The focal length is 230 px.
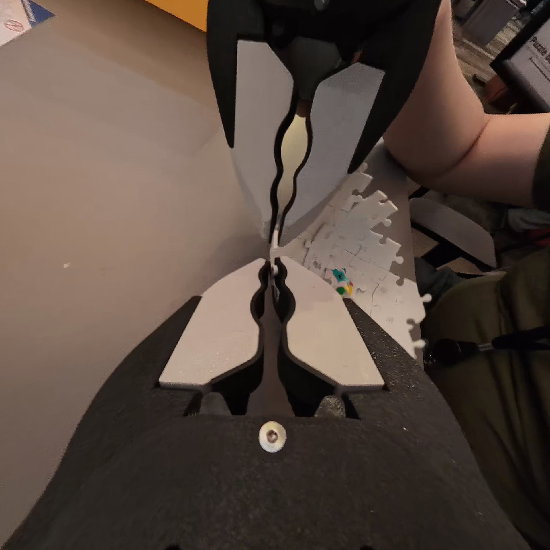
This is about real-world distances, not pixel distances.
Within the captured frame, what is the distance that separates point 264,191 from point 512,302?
0.35 m

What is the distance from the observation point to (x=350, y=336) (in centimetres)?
7.9

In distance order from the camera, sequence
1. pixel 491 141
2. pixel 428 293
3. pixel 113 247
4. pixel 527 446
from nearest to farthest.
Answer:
pixel 113 247
pixel 527 446
pixel 491 141
pixel 428 293

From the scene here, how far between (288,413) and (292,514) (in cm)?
13.5

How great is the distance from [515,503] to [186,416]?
0.42 m

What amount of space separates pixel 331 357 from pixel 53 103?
27.7 centimetres

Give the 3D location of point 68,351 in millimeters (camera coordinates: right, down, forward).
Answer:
(-122, 45, 136)

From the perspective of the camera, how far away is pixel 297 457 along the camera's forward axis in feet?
0.15

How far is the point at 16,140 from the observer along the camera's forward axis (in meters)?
0.17

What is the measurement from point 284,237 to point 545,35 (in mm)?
755

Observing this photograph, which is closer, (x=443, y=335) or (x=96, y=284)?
(x=96, y=284)

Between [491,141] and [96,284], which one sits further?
[491,141]

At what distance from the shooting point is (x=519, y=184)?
0.867 ft

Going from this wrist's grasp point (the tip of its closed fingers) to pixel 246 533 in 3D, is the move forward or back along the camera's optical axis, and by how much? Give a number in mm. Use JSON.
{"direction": "back", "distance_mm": 106}

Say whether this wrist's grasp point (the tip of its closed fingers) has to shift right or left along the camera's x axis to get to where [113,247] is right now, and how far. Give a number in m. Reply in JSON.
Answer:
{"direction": "left", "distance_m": 0.113}

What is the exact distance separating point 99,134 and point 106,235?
0.09 metres

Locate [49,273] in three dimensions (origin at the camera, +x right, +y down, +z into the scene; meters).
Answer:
(-0.143, -0.001, 0.146)

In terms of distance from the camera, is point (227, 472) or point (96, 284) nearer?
point (227, 472)

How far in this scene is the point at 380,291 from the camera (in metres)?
0.19

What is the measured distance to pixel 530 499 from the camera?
0.802 ft

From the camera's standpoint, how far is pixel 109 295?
0.15m

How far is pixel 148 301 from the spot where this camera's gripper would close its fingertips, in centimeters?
9.1

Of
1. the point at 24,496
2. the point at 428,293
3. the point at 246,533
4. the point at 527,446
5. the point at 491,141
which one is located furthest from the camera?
the point at 428,293

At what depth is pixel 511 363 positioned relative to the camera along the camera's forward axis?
0.26m

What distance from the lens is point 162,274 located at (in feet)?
0.55

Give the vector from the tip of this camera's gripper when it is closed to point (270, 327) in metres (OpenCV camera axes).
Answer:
(-0.002, 0.049, 0.035)

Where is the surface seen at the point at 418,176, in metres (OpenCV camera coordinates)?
(0.195, -0.133, 0.313)
